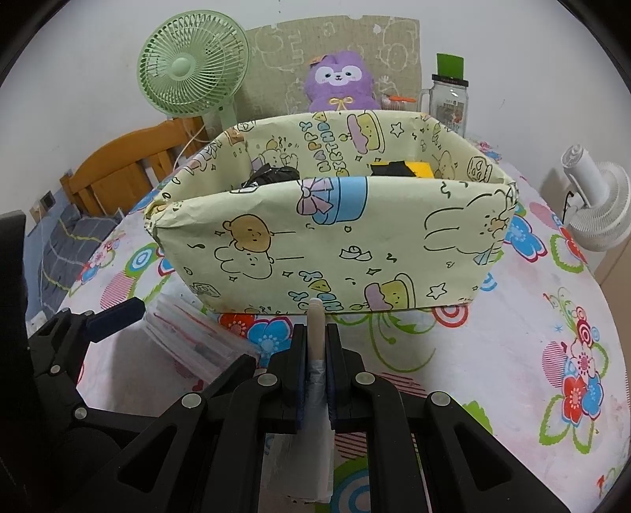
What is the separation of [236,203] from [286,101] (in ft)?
1.774

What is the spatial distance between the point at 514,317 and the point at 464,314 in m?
0.048

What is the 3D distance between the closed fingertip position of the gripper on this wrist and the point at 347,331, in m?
0.033

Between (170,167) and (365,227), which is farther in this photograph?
(170,167)

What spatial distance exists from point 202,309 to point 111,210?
1.038 meters

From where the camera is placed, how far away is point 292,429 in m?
0.065

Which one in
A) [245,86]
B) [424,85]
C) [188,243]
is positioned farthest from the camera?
[245,86]

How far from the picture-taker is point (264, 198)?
9.3cm

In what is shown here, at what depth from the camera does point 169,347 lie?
0.157 metres

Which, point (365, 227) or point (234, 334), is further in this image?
point (234, 334)

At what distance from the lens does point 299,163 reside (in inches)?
8.78

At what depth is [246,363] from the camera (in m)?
0.119

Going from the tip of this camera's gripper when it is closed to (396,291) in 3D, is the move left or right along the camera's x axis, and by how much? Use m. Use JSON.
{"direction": "right", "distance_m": 0.048}

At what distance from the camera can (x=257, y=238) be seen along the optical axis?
109 mm

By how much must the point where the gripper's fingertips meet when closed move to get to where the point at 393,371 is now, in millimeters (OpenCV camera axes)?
(47, 24, 3)

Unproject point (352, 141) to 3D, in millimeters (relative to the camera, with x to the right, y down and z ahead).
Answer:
(37, -121, 204)

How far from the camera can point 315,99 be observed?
0.383m

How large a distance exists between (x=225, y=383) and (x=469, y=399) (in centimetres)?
13.7

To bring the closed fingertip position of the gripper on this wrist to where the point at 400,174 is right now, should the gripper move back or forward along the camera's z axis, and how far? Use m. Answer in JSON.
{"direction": "forward", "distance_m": 0.025}

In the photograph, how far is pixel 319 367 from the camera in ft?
0.321

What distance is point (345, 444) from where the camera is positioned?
10.7 centimetres

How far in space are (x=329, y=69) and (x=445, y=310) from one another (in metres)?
0.472

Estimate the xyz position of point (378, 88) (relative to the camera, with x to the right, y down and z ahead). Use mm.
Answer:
(146, -414, 423)

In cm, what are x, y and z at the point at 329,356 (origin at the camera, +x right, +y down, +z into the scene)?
(0.6, 3.5, 9.3)

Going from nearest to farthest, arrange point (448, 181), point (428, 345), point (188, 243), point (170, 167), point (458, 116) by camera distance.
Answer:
point (448, 181), point (188, 243), point (428, 345), point (458, 116), point (170, 167)

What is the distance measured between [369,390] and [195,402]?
57 mm

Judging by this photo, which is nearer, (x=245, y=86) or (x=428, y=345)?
(x=428, y=345)
